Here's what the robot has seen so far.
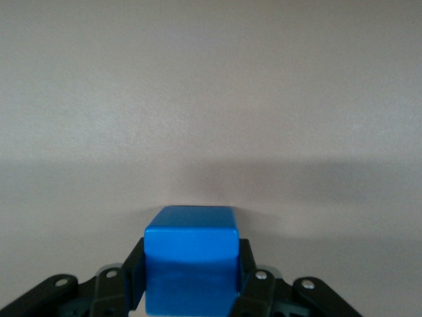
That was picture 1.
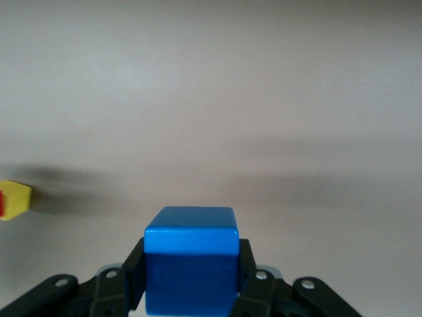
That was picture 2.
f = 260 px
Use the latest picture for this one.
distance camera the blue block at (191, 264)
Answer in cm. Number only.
13.5
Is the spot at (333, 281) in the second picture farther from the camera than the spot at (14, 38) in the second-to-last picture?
yes
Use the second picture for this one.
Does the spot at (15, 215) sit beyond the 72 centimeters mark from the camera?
no
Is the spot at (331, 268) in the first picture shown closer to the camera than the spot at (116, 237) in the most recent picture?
yes
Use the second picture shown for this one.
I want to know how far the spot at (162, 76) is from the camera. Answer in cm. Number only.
42.6
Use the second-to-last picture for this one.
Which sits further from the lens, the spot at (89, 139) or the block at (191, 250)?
spot at (89, 139)
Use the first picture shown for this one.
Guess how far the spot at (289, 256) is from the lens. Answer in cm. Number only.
18.2
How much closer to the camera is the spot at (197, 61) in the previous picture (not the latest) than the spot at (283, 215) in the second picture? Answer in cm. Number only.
28.7
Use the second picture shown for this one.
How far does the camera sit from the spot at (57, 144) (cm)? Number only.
46.1
